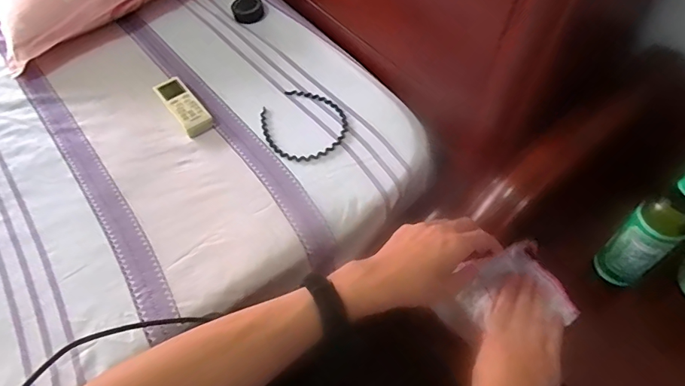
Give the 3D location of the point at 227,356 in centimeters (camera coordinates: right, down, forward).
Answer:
(-9.2, 13.1, 36.1)

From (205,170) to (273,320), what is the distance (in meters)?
0.33

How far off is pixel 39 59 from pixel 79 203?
0.34m

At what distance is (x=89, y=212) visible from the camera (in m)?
0.62

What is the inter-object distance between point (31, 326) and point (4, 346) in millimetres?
34

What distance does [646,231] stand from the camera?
46.1cm

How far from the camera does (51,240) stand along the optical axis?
0.60 meters

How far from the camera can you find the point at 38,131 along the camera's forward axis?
2.319 feet

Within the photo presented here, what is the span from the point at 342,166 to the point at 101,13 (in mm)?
542

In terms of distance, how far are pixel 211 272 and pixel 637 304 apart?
0.66 m

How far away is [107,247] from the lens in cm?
58.7

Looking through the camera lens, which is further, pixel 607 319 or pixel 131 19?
pixel 131 19

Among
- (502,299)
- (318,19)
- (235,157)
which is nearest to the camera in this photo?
(502,299)

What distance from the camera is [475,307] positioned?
544mm

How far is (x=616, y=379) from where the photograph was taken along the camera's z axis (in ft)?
2.38

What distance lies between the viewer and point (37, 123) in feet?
2.38

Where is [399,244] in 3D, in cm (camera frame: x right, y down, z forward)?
(5.8, 5.2, 45.7)

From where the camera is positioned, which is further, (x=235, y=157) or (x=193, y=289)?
(x=235, y=157)

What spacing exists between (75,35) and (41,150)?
0.26 meters

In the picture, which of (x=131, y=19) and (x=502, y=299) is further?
(x=131, y=19)

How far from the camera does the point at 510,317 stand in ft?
1.70

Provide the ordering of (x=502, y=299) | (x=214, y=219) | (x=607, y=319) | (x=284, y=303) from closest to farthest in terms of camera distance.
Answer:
1. (x=284, y=303)
2. (x=502, y=299)
3. (x=214, y=219)
4. (x=607, y=319)

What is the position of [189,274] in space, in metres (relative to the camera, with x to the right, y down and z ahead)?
(-0.188, 0.099, 0.551)
